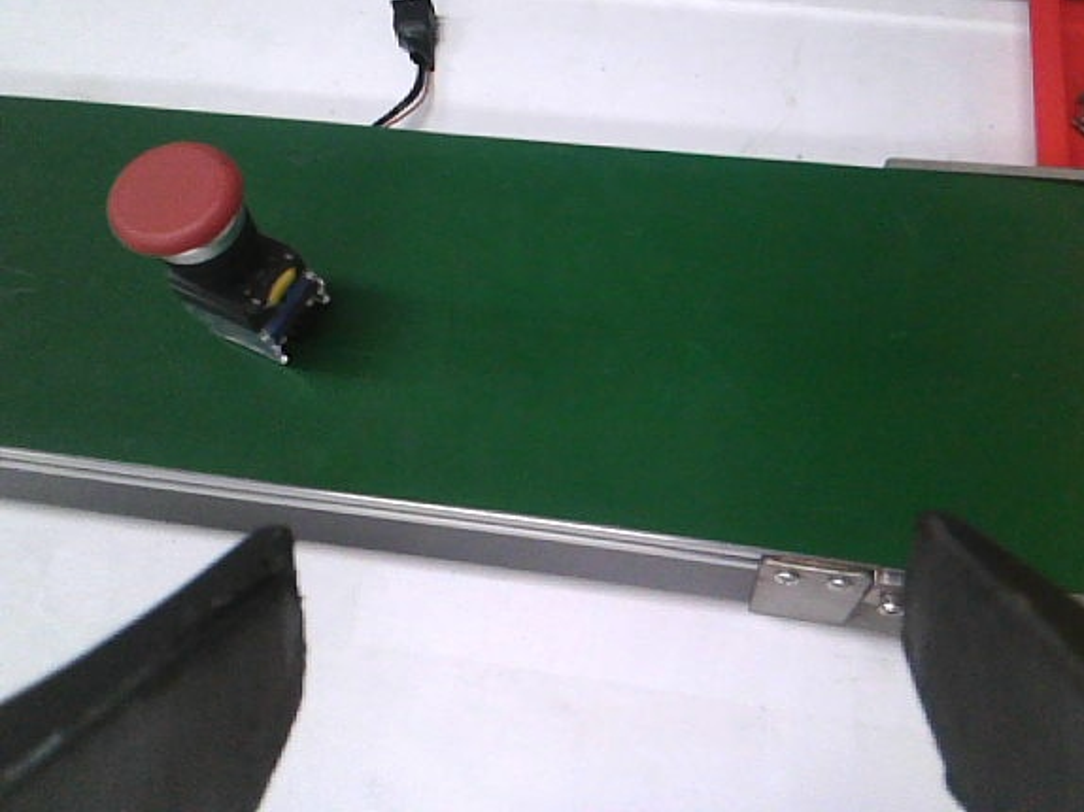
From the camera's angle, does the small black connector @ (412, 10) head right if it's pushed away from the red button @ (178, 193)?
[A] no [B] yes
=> B
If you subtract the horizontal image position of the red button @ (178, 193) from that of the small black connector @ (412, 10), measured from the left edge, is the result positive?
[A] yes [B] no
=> A
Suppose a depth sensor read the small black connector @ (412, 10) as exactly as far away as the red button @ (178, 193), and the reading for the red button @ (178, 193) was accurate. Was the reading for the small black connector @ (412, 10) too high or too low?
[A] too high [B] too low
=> B
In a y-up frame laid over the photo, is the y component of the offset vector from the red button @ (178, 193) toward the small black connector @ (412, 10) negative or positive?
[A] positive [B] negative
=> A
